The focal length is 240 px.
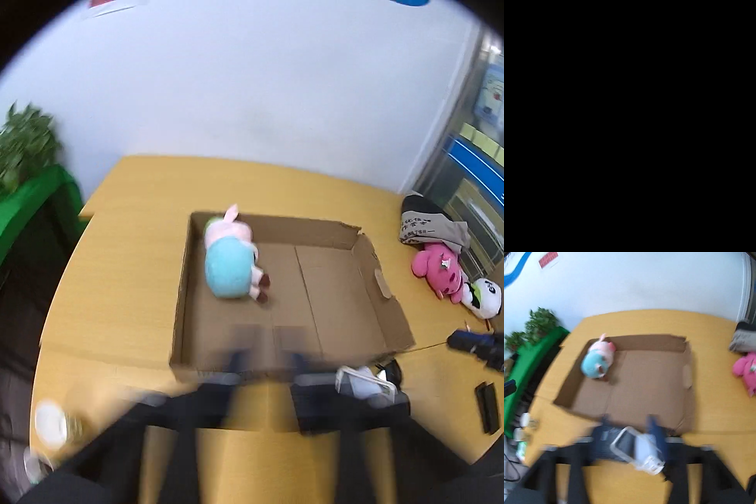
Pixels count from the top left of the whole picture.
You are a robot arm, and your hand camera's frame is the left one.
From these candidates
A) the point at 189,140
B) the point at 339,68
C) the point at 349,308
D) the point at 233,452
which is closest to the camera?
the point at 233,452

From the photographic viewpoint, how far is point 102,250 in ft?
1.657

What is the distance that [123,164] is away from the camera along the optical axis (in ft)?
2.612

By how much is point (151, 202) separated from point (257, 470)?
0.696 m

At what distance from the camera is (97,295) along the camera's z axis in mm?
425

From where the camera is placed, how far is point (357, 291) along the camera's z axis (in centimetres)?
54.0

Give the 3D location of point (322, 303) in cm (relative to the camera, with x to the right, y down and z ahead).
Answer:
(15.5, 11.3, 50.0)

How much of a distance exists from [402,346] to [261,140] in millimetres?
837

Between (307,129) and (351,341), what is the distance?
774mm

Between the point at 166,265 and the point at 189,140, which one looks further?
the point at 189,140

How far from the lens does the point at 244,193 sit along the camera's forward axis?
0.754 m

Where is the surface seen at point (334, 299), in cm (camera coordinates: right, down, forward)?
(18.7, 10.6, 51.5)

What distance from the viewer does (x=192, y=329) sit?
16.40 inches

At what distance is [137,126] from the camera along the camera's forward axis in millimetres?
769

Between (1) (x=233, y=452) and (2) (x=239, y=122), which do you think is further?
(2) (x=239, y=122)

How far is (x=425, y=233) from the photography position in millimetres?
663

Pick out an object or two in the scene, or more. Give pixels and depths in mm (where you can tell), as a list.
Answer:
- cardboard box [389,306]: 452 mm
- pink plush toy [438,269]: 557 mm
- white plush toy [484,298]
- pink-and-blue plush pig [229,263]: 419 mm
- desk [141,217]: 606 mm

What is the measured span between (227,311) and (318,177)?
2.391ft
